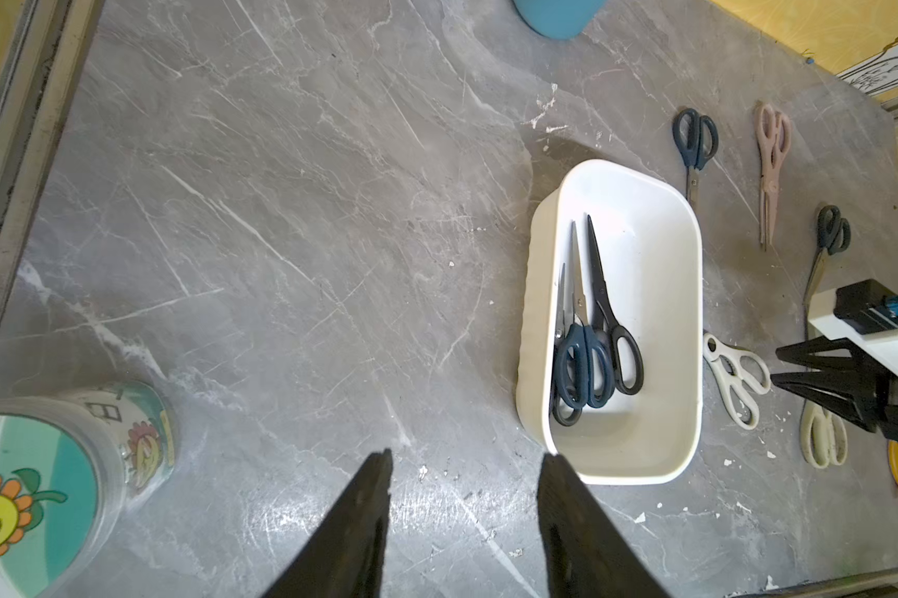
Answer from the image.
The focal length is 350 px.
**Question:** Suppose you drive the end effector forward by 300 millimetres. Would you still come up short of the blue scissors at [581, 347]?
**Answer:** no

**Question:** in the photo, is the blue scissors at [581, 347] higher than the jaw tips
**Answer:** yes

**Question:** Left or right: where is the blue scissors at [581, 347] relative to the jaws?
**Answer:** right

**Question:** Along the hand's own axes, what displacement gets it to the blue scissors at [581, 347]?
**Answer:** right: 111 millimetres; down: 113 millimetres; forward: 198 millimetres

